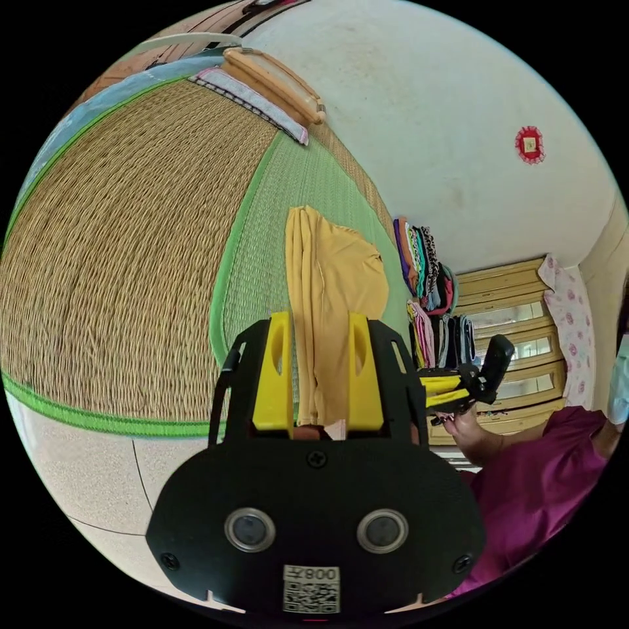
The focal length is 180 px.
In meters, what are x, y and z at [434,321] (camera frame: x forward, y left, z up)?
(1.618, -1.159, -0.020)

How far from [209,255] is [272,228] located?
132mm

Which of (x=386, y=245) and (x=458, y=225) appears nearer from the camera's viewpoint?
(x=386, y=245)

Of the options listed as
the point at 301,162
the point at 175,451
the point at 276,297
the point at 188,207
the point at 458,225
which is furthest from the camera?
the point at 458,225

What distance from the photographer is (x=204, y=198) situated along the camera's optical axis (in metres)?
0.199

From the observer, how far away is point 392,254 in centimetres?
104.0

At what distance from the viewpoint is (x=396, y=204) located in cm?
115.2

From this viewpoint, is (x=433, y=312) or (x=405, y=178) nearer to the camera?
(x=405, y=178)

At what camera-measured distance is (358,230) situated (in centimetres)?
63.1

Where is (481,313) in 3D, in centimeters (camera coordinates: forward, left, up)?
(167.6, -196.3, 6.9)

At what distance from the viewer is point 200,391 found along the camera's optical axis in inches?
6.68

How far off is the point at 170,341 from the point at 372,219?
3.118 ft

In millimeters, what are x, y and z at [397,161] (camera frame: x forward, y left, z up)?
(808, -487, 954)

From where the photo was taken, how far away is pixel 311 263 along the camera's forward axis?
31.7 cm

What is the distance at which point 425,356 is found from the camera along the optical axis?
98.5 cm

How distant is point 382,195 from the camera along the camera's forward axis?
1.096 metres

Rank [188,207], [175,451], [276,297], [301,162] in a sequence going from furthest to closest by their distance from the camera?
[301,162] → [276,297] → [188,207] → [175,451]

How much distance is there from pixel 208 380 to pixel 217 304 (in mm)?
89

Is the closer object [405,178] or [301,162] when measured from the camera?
[301,162]

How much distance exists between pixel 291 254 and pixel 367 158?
3.444ft

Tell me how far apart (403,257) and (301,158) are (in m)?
1.017

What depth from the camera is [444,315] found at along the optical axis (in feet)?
5.263

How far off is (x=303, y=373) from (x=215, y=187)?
12.47 inches
